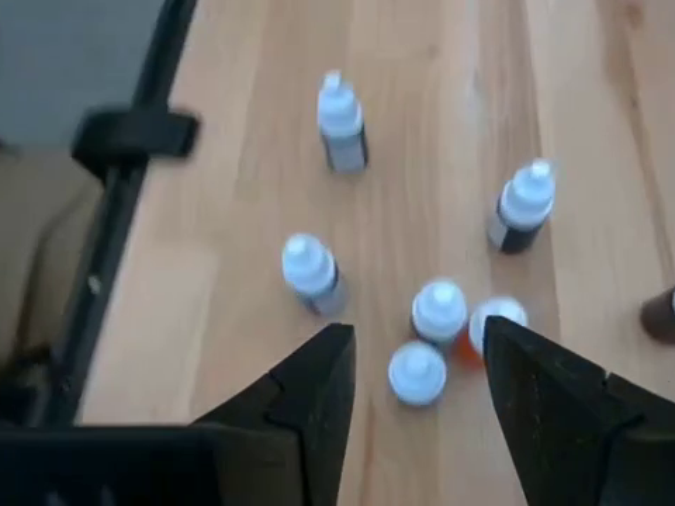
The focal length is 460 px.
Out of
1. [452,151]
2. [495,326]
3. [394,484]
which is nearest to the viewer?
[495,326]

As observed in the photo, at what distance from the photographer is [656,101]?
0.20 meters

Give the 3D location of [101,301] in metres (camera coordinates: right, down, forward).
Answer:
(-0.101, 0.021, 0.204)

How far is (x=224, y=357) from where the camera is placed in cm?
18.5

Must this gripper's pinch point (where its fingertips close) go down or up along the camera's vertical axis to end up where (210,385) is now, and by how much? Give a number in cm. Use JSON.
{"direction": "down", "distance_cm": 3.3}

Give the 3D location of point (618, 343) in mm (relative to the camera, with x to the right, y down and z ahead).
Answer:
(106, 34, 162)

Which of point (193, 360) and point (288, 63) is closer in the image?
point (193, 360)

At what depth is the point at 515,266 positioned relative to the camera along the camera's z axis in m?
0.18

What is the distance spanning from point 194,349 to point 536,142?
173 millimetres

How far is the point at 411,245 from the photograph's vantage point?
19.1 cm

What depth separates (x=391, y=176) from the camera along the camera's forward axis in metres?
0.20

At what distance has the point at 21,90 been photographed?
1.37 metres

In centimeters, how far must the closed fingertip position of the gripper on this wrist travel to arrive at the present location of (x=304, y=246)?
5.3

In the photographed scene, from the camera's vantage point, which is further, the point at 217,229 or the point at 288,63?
the point at 288,63

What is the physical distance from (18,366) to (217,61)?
0.17 meters

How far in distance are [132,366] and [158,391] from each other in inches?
0.63

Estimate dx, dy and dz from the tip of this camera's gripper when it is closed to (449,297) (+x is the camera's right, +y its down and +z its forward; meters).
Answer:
(0.013, -0.006, 0.027)

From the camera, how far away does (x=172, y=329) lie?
7.60 inches

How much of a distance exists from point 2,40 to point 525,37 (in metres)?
1.74

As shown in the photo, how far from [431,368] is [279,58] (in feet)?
0.60

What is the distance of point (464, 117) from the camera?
21.1 centimetres

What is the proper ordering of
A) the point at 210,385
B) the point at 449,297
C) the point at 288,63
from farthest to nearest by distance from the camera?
the point at 288,63, the point at 210,385, the point at 449,297

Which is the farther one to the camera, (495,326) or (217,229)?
(217,229)

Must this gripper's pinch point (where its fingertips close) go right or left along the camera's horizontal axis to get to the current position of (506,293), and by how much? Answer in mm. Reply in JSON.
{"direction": "right", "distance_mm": 47}

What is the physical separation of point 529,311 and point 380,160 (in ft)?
0.31

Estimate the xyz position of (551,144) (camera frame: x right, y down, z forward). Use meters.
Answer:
(0.098, -0.050, 0.198)

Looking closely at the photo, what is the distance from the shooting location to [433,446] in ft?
0.52
